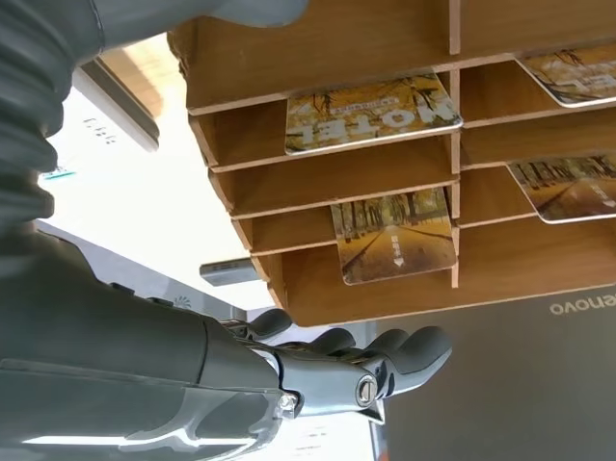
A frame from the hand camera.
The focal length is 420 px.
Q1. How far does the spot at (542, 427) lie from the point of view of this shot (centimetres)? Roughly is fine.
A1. Roughly 29 centimetres.

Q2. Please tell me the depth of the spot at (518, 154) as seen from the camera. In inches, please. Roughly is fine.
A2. It's 7 inches away.

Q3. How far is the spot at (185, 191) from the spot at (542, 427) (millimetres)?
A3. About 341 millimetres apart.

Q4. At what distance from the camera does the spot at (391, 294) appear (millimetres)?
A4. 244 millimetres.

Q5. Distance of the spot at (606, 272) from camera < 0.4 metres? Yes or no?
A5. yes

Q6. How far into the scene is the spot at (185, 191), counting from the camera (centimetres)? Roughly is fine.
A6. 37 centimetres from the camera.

